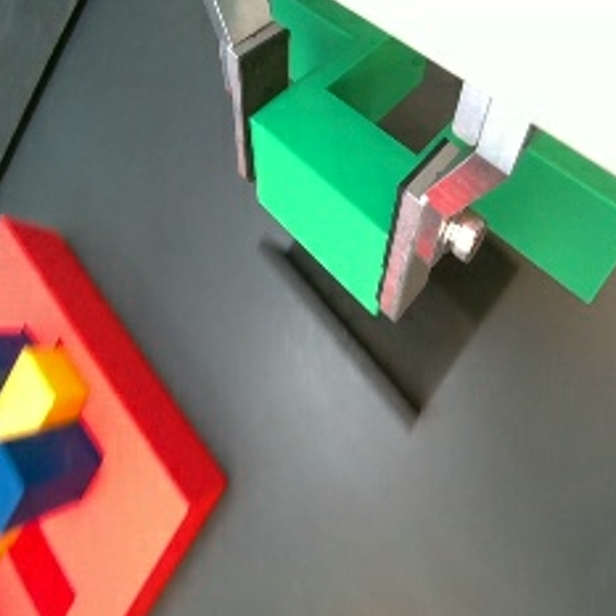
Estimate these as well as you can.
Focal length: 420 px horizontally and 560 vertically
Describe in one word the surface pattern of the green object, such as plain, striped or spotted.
Plain

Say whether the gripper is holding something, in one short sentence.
Yes, the gripper is holding a green object.

What's the depth to pixel (514, 38)?
6.4 cm

camera to the spot at pixel (128, 411) distance pls
27.3 cm

93 cm: is pixel (27, 112) farther than that from the camera? Answer yes or no.
no

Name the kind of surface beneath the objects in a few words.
A smooth, dark grey surface

